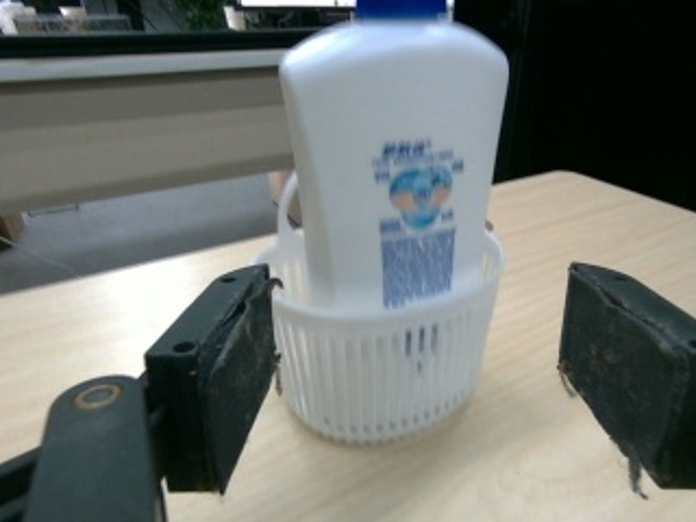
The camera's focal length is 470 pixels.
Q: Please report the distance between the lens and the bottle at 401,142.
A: Roughly 19.1 cm.
